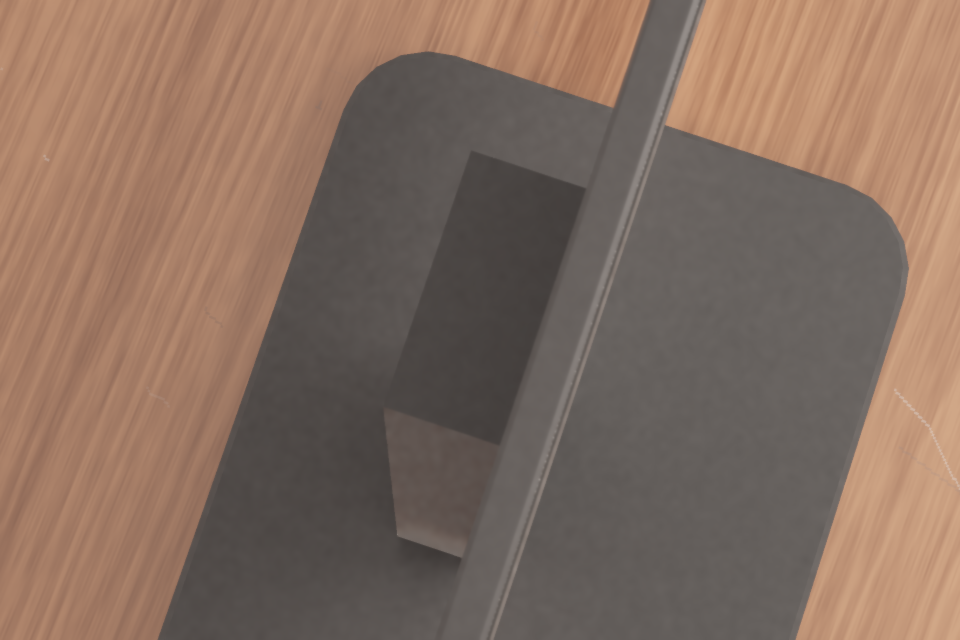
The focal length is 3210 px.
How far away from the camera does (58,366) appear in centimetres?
92.0

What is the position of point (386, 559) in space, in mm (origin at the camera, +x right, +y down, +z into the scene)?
(-26, 67, 903)

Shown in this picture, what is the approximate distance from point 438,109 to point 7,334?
14.0cm

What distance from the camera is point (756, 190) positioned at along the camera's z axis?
922 millimetres

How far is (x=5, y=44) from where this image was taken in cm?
93.5

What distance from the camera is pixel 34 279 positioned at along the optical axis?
92.4 cm

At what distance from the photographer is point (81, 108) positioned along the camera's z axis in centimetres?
93.3

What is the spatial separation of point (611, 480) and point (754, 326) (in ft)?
0.198

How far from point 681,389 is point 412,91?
0.380 feet

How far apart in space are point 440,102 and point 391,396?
0.297 m

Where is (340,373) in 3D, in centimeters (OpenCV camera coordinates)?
(-4.0, 1.5, 91.1)

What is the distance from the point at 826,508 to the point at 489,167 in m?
0.291

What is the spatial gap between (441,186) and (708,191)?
0.077 meters

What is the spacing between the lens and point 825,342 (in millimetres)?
915

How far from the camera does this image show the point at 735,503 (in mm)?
907

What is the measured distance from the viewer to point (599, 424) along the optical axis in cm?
91.0

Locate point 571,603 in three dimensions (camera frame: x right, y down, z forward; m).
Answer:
(0.026, 0.080, 0.902)

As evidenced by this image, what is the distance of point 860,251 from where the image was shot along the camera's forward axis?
3.015 ft
